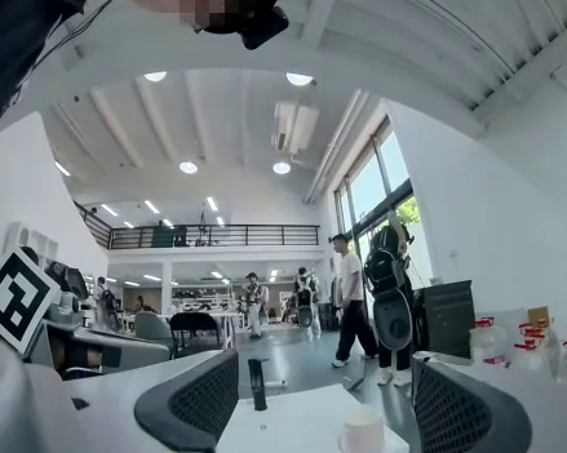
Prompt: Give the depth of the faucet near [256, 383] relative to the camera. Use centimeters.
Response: 48.7 centimeters.

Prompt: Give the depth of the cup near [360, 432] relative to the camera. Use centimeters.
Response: 21.3 centimeters.

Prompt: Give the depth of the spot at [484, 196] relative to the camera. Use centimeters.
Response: 142.7 centimeters.

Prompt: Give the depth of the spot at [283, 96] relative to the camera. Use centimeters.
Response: 459.5 centimeters.

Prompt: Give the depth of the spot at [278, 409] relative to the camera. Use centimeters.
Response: 45.3 centimeters.

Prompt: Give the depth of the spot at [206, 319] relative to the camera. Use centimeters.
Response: 162.5 centimeters.

